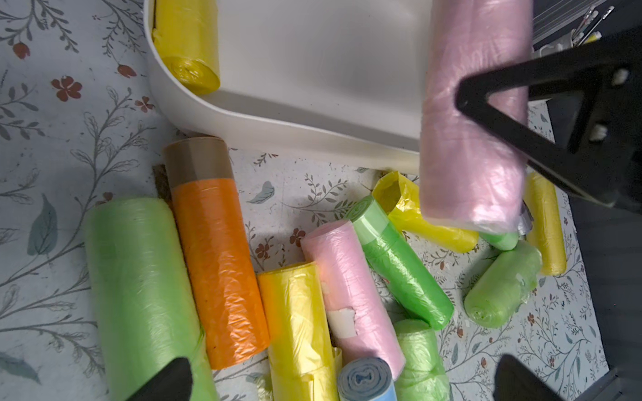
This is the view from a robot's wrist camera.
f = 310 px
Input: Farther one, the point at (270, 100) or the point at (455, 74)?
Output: It would be the point at (270, 100).
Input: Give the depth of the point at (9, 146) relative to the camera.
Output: 0.201 metres from the camera.
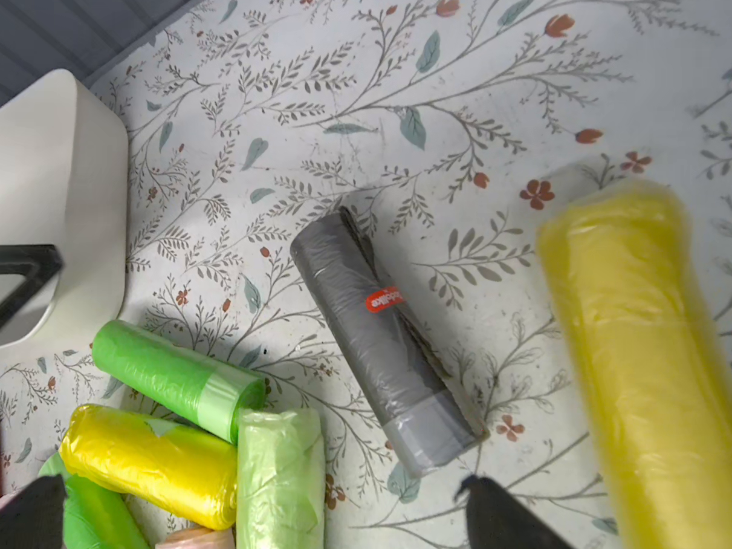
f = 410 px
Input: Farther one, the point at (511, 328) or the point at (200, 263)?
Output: It would be the point at (200, 263).
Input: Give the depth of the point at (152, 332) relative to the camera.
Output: 0.323 metres from the camera.
